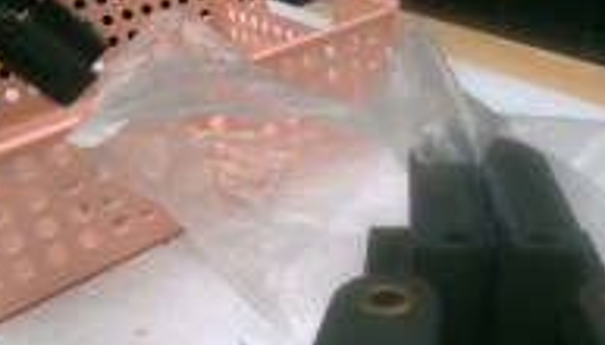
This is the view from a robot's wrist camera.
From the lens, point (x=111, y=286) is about 0.340 m away.
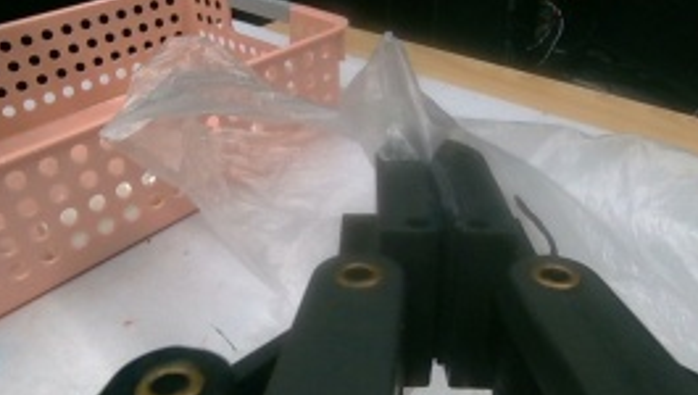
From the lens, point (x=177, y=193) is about 0.336 m away.
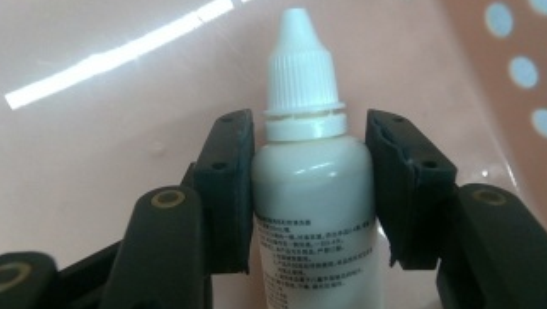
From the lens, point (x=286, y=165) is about 0.083 m away.
